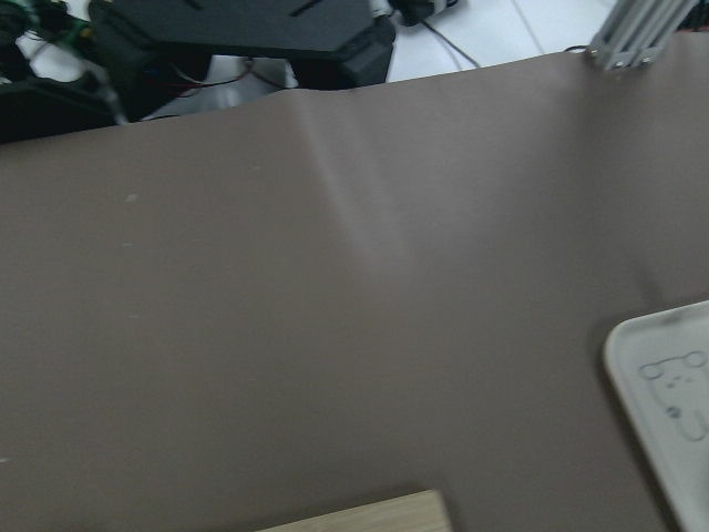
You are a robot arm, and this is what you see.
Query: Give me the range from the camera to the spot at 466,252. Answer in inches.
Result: Around 17.1 in.
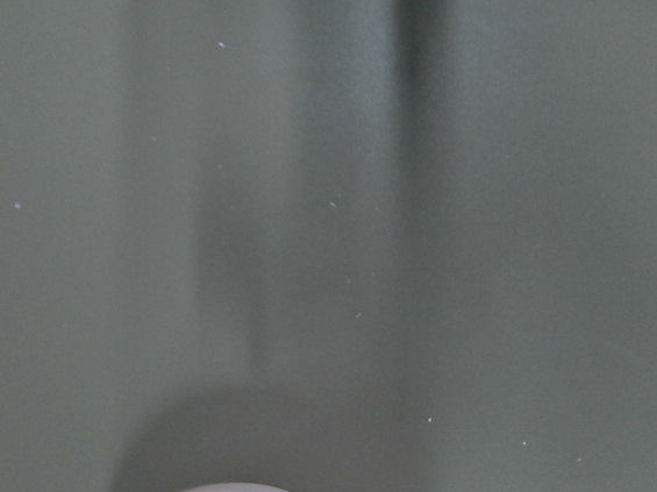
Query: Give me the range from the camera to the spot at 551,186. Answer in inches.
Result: Around 8.8 in.
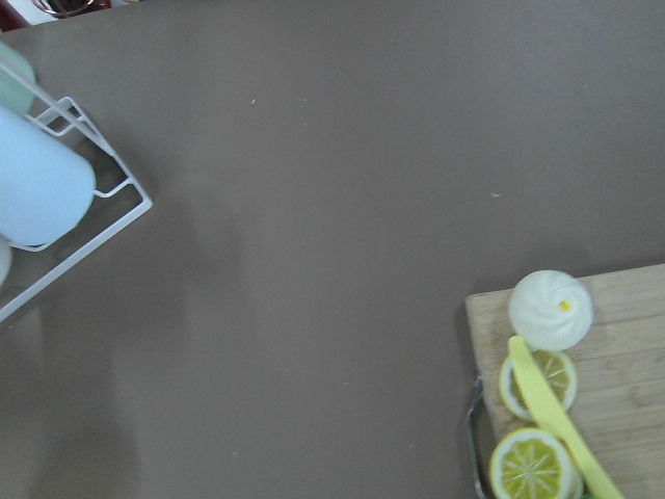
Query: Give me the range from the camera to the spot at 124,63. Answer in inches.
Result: Around 18.1 in.
